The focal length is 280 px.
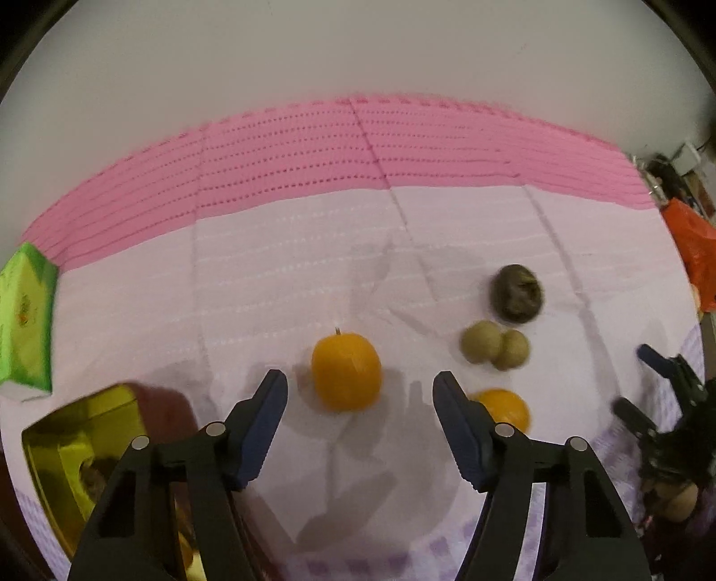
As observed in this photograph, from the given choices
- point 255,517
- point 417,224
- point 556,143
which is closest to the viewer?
point 255,517

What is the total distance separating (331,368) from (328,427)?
0.04 metres

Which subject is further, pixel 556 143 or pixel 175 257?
pixel 556 143

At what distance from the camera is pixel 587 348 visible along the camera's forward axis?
172mm

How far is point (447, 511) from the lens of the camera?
128 mm

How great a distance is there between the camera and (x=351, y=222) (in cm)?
19.1

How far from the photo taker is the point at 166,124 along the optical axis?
0.651ft

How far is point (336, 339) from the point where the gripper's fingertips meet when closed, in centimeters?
2.1

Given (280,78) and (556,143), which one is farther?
(556,143)

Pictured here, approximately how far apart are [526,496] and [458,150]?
284 millimetres

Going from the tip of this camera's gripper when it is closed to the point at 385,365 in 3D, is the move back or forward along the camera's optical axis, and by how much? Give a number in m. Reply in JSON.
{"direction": "forward", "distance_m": 0.028}

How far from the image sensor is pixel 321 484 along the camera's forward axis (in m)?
0.13

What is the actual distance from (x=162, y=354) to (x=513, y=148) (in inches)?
15.55

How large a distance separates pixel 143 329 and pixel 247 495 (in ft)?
0.43

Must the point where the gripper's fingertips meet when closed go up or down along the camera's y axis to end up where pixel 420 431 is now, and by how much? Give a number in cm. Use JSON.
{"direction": "down", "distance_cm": 3.9}

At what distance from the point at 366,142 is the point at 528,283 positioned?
0.18m

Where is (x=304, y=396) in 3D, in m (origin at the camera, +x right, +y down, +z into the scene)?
(-0.031, 0.053, 0.148)

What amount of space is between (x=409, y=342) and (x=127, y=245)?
0.24 metres

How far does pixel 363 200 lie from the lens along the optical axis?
0.20 metres

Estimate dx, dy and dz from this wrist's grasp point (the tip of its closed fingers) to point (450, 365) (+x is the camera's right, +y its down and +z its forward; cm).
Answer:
(5.7, 0.4, 3.1)

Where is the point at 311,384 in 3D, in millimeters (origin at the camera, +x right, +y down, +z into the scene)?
(-27, 46, 151)

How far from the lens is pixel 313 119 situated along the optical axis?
231mm

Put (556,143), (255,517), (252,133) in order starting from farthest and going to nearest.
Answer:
(556,143) > (252,133) > (255,517)

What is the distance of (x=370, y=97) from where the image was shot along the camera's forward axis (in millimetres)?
250

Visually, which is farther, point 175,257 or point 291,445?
point 175,257

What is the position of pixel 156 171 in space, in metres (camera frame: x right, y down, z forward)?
(-0.206, -0.135, 0.200)

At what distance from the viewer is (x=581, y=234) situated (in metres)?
0.22
